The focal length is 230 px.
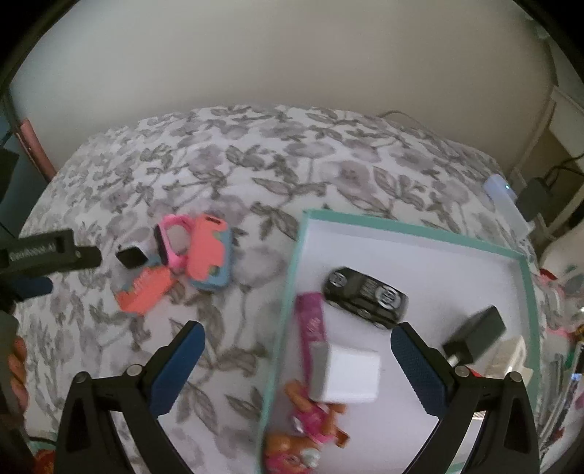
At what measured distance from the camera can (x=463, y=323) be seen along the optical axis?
0.559 ft

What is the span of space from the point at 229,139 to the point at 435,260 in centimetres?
34.0

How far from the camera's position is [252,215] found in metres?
0.24

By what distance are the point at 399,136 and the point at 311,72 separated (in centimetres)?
21.4

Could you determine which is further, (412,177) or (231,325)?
(412,177)

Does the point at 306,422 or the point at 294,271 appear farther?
the point at 294,271

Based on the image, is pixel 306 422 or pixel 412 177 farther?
pixel 412 177

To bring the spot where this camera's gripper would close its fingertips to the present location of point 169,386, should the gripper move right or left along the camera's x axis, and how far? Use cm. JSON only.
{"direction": "left", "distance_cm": 4.9}

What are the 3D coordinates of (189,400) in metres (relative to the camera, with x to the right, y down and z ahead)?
(-0.092, 0.125, 0.150)

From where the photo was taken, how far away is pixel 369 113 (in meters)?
0.38

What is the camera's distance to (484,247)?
0.617 ft

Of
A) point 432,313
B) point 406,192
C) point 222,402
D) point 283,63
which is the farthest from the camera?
point 283,63

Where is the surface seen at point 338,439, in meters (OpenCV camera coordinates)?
(0.032, 0.136, 0.124)

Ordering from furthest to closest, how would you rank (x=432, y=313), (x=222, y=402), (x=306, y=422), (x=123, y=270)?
(x=123, y=270), (x=432, y=313), (x=222, y=402), (x=306, y=422)

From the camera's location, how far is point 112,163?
1.098ft

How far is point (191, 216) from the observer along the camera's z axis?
9.58 inches

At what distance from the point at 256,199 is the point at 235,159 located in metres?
0.09

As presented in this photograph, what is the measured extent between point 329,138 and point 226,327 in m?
0.30

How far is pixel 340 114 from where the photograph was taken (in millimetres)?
353

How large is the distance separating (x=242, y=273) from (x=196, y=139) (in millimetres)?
285

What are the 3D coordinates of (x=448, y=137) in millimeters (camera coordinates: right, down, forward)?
(335, -262, 355)

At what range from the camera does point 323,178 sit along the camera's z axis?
0.26 meters

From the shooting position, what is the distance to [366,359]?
138 millimetres

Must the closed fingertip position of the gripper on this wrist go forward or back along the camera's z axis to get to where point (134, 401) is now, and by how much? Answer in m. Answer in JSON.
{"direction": "back", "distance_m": 0.084}

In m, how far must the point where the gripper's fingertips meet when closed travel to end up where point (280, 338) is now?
0.03

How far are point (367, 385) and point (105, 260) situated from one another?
1.063ft

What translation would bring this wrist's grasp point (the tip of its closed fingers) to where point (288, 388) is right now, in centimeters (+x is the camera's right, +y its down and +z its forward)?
(-0.6, 5.5, 0.8)
